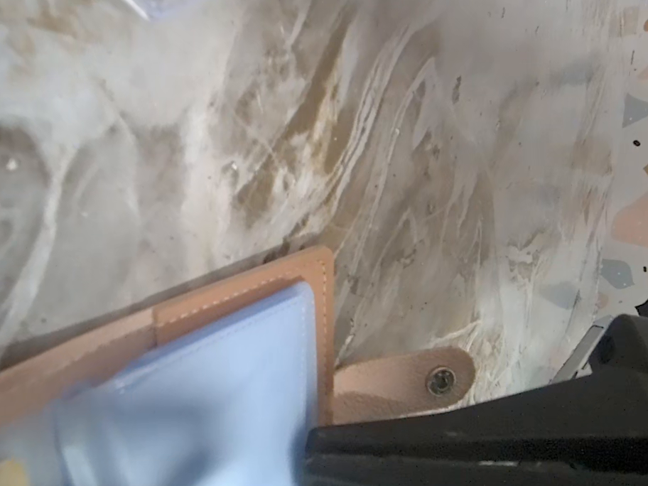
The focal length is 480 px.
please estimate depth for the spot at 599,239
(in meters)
0.508 m
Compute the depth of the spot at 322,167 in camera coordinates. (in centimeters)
13.7 cm
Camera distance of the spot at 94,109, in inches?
3.1 in
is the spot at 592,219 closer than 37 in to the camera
yes
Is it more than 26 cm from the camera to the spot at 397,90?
no
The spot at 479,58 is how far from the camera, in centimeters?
21.8 cm
